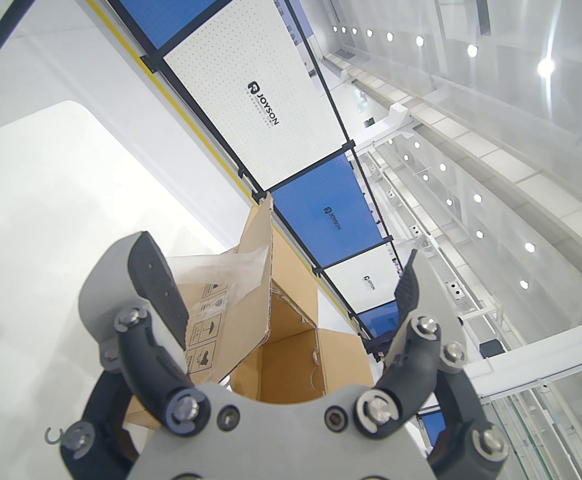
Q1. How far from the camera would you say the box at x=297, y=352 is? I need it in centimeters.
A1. 57.7 cm.

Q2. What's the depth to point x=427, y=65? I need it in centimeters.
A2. 570.5 cm.

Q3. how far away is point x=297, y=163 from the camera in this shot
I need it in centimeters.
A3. 260.0 cm.

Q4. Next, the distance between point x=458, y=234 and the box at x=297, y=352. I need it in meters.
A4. 7.548 m.

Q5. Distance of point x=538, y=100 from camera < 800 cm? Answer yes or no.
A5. Yes.

